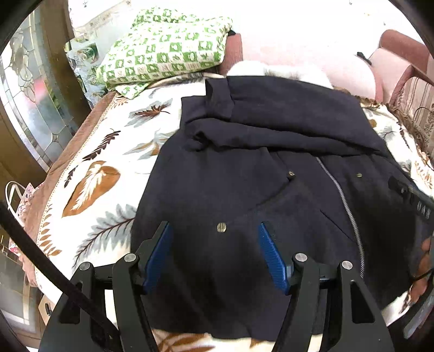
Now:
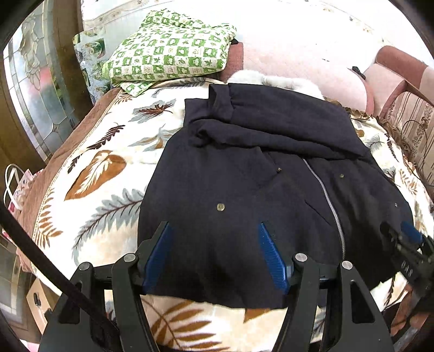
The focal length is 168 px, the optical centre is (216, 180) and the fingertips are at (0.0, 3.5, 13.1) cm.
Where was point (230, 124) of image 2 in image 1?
[231, 123]
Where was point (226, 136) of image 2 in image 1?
[227, 137]
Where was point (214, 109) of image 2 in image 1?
[212, 107]
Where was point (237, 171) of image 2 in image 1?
[240, 177]
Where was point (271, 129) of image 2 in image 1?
[278, 125]
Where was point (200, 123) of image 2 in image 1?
[197, 124]
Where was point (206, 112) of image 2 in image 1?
[204, 110]
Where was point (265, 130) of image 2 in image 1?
[271, 127]
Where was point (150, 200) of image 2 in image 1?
[144, 216]
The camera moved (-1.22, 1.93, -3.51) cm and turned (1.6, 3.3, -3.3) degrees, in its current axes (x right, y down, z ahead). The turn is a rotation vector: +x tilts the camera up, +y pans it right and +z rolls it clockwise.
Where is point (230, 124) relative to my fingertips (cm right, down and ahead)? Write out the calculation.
Same point in image 1: (231, 123)
Lens distortion: small
With the camera's turn undone = (231, 123) rotated by (-1.6, -3.3, 3.3) degrees = (224, 129)
Shift in x = 224 - 230 = -6 px, too small to triangulate
Estimated depth ≈ 29.6 cm
Right of the camera ≈ 2.8 cm
Down from the camera ≈ -10.3 cm
Offset = (right, down, depth) - fingertips = (2.8, -10.3, 29.6) - (0.0, 3.5, 13.1) = (2.8, -13.8, 16.5) cm
Between the fingers? no
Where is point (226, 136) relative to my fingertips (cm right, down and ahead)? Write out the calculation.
Same point in image 1: (227, 137)
Lens distortion: small
With the camera's turn undone = (227, 137) rotated by (-1.6, -3.3, 3.3) degrees = (220, 142)
Shift in x = 220 - 226 = -6 px, too small to triangulate
Estimated depth ≈ 28.4 cm
Right of the camera ≈ 1.8 cm
Down from the camera ≈ -7.6 cm
Offset = (right, down, depth) - fingertips = (1.8, -7.6, 28.4) - (0.0, 3.5, 13.1) = (1.8, -11.1, 15.3) cm
Between the fingers? no
